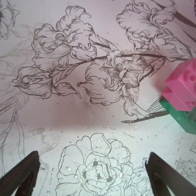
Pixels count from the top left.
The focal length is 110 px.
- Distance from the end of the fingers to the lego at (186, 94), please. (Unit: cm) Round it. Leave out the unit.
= 12
